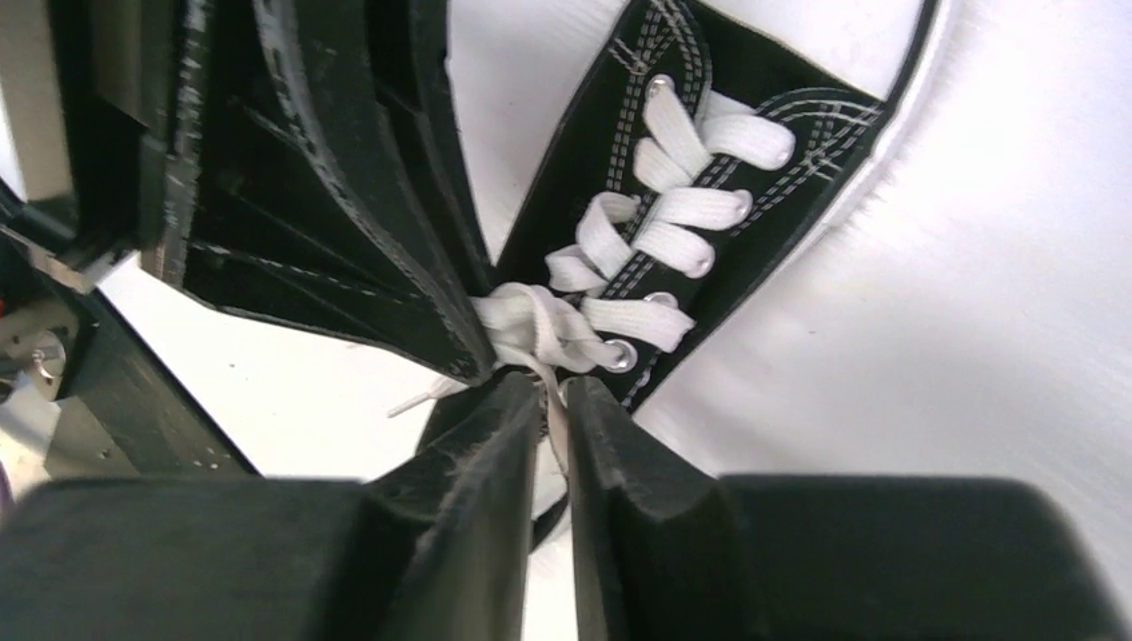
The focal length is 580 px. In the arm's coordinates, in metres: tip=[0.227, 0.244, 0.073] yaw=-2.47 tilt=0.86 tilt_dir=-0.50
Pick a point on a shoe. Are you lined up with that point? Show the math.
Shoe: pixel (748, 99)
Spot straight below the gripper: (561, 384)
Gap right in the image ≈ 0.043 m
Gap up in the image ≈ 0.074 m
Image right, in the arm's axes = (cos(yaw), sin(yaw)) = (cos(-2.47), sin(-2.47)) = (-0.783, -0.622)
Image up, in the arm's axes = (-sin(yaw), cos(yaw)) = (0.622, -0.783)
Move = gap right × image right + gap up × image up = 0.043 × (-0.783, -0.622) + 0.074 × (0.622, -0.783) = (0.012, -0.085) m
New position = tip + move = (0.227, 0.244) + (0.012, -0.085) = (0.239, 0.159) m
Length of the move = √(0.012² + (-0.085)²) = 0.086 m
Lined up (within 0.02 m)? 0.086 ≥ 0.02, so no
